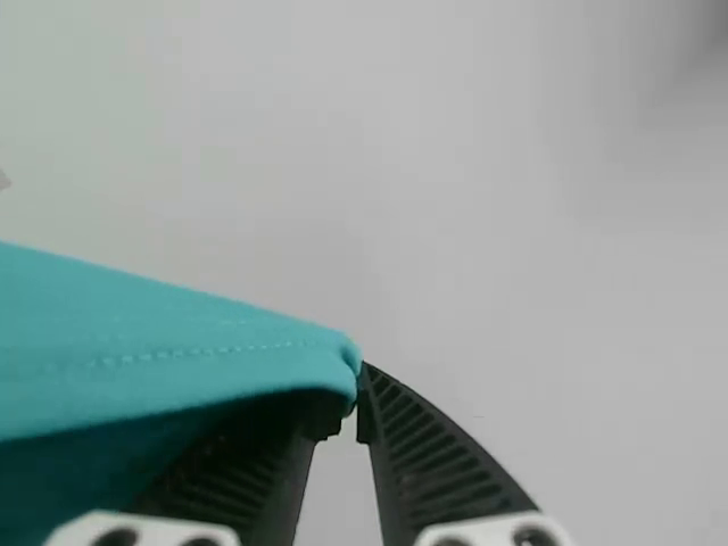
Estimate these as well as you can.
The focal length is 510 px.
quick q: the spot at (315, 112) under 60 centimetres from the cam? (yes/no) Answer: Yes.
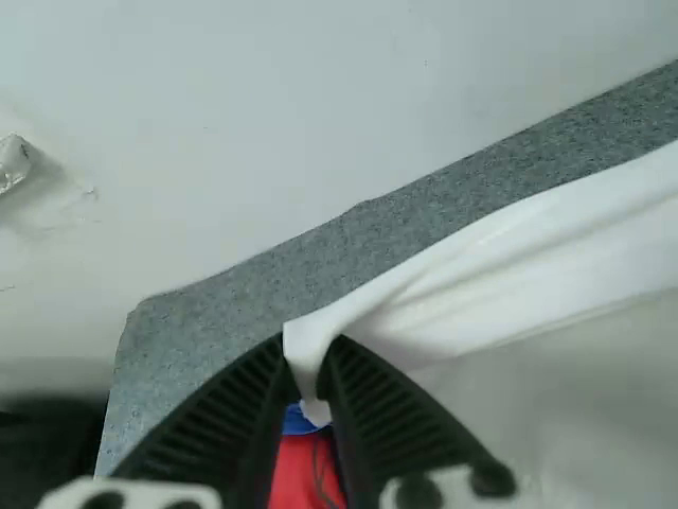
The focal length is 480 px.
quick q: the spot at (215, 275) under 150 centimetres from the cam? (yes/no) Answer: Yes.
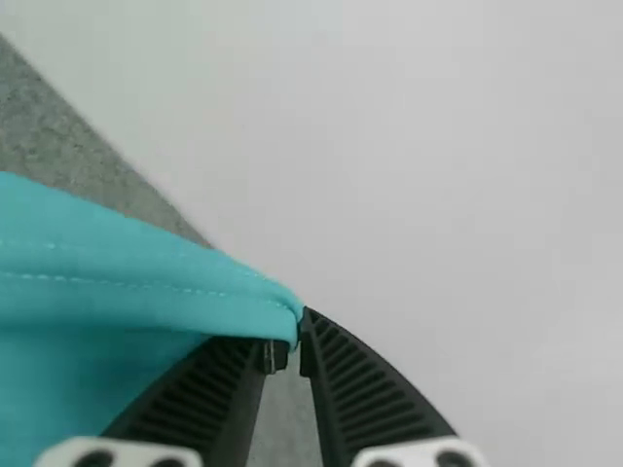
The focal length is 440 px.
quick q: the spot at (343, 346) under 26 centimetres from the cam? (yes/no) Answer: Yes.
